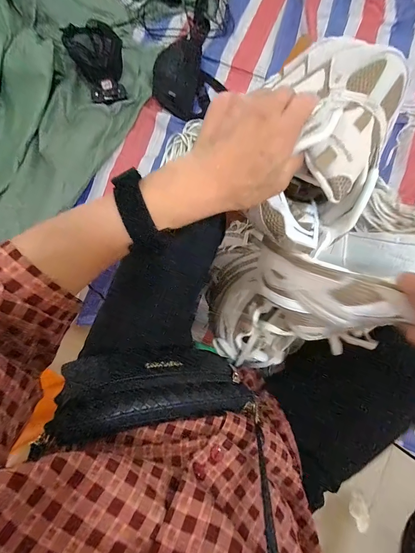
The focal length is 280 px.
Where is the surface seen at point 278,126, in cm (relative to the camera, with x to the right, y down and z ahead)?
(5.4, -11.4, 21.2)

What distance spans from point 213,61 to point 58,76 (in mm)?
494

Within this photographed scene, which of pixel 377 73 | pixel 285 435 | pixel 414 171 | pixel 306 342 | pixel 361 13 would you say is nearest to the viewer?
pixel 377 73

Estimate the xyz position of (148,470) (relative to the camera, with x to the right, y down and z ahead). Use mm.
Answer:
(-47, 158, 224)

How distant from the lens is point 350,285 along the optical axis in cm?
24.5

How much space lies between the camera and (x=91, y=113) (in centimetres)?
84.0

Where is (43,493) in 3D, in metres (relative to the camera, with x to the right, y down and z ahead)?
(-0.105, 0.139, 0.176)

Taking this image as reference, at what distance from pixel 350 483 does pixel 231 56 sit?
53.39 inches

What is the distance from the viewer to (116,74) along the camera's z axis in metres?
0.875

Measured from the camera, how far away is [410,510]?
2.346ft

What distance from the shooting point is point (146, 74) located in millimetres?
902

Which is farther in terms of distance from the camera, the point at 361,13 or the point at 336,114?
the point at 361,13

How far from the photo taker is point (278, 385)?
40.5 cm

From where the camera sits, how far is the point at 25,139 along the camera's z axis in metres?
0.855

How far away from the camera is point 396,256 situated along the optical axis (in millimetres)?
314

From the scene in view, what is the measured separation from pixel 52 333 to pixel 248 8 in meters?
1.244

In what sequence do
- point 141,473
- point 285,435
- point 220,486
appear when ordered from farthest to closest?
point 285,435
point 220,486
point 141,473

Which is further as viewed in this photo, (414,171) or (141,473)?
(414,171)

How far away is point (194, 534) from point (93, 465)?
3.38 inches

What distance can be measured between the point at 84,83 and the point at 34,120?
201 mm

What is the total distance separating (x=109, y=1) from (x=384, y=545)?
181.2 centimetres

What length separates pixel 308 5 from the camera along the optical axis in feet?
3.142

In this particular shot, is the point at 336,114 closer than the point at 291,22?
Yes
